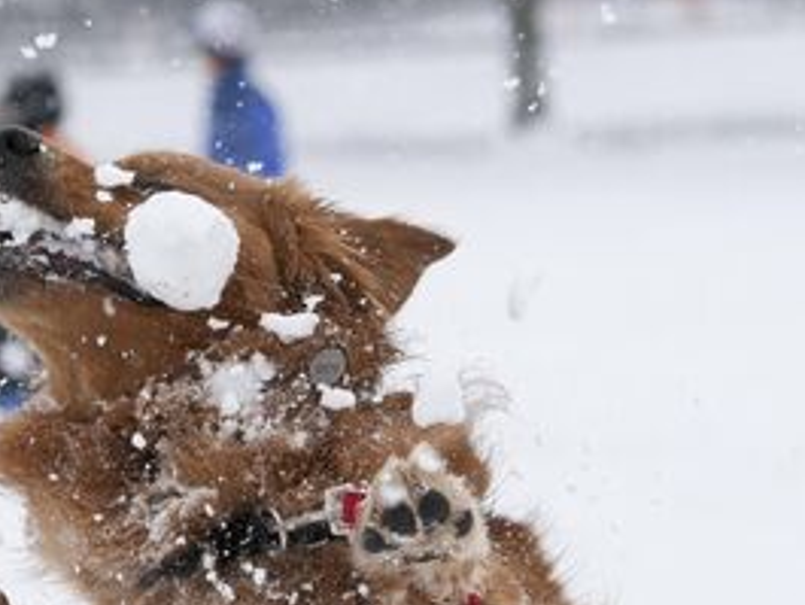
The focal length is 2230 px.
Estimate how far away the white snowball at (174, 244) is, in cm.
318.8
